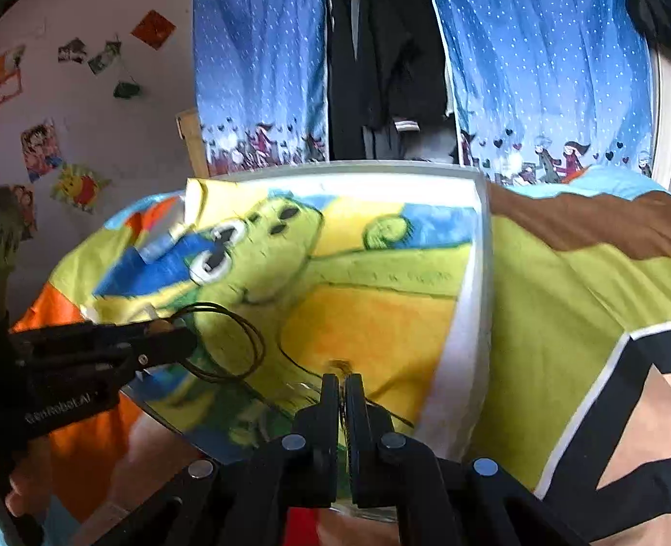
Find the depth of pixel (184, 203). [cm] 34.2
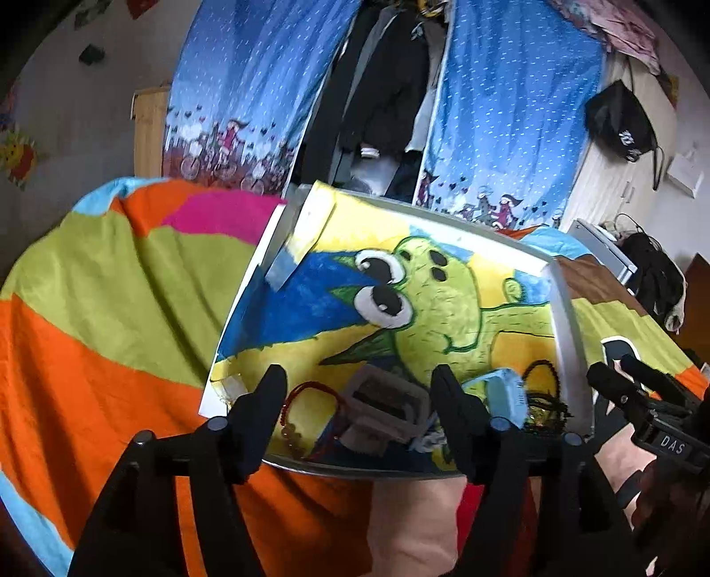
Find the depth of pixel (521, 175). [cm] 79.8
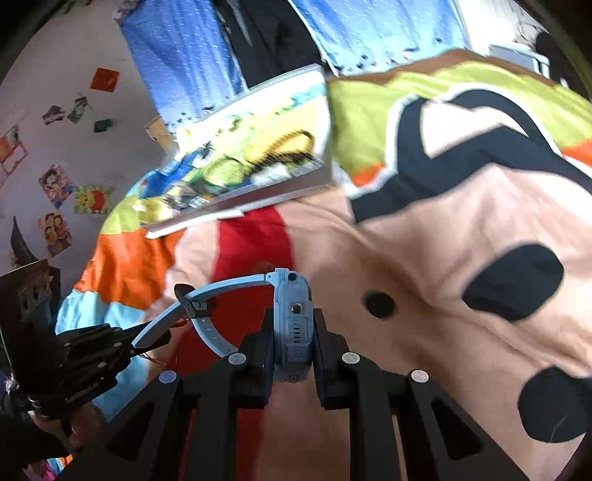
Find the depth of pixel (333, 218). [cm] 23.8
